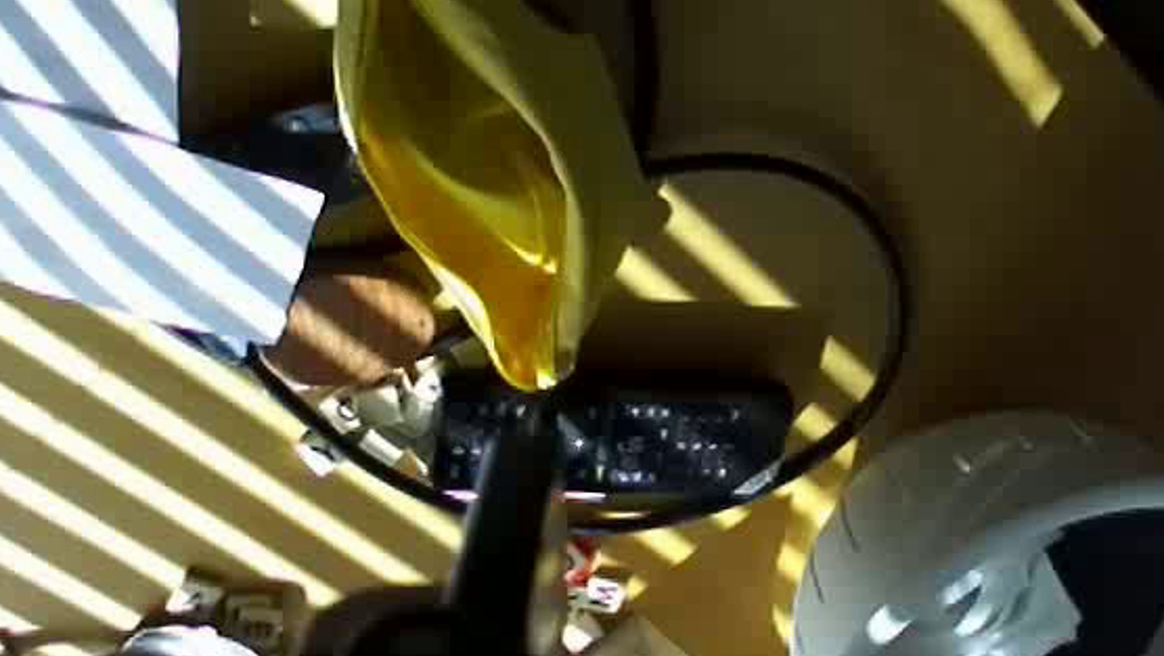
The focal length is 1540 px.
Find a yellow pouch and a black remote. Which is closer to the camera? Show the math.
Yellow pouch: at (484, 124), depth: about 57.2 cm
Black remote: at (660, 445), depth: about 67.7 cm
Depths: 57.2 < 67.7
Answer: yellow pouch
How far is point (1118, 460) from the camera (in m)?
0.631
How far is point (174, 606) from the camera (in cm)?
67.8
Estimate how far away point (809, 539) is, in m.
0.750
